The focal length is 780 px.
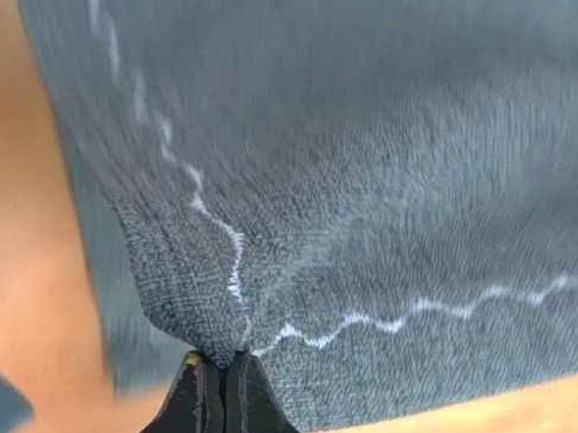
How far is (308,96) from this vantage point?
0.27m

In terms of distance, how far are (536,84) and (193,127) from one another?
12.5 centimetres

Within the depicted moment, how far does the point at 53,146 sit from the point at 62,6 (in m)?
0.04

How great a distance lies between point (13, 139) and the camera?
25.2cm

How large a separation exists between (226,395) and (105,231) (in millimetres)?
161

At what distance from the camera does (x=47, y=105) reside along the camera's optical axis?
25.2cm

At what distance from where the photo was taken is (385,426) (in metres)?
0.32

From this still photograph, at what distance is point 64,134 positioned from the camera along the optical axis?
0.838 feet

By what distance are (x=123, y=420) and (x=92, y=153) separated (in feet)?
0.35

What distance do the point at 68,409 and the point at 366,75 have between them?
0.16m

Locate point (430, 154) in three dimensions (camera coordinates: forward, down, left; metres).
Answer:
(0.278, -0.021, -0.048)

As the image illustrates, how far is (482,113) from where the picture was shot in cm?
28.5

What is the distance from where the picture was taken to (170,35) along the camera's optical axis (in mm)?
256

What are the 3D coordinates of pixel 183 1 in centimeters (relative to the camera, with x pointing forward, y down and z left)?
(25.3, -6.9, 3.5)

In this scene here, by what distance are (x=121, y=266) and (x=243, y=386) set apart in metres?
0.16

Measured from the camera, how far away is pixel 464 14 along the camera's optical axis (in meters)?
0.28

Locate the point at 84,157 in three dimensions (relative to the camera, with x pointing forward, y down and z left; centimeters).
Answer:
(25.6, -1.9, 6.8)

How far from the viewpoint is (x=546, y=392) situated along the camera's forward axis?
0.34m
